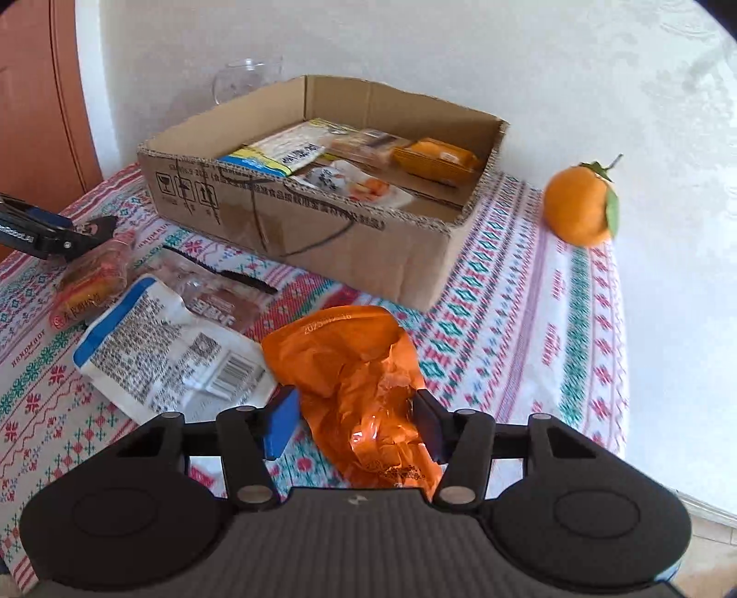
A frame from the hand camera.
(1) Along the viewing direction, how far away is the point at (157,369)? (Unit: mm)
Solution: Approximately 158 mm.
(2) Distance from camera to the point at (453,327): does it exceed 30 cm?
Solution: No.
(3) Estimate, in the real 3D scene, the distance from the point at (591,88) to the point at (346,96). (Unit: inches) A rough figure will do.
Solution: Roughly 11 in.
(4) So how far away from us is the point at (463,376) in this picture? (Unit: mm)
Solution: Depth: 189 mm.
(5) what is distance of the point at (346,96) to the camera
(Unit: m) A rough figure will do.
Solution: It's roughly 0.35 m from the lens.
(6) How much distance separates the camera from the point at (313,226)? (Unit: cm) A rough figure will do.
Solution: Its depth is about 19 cm.
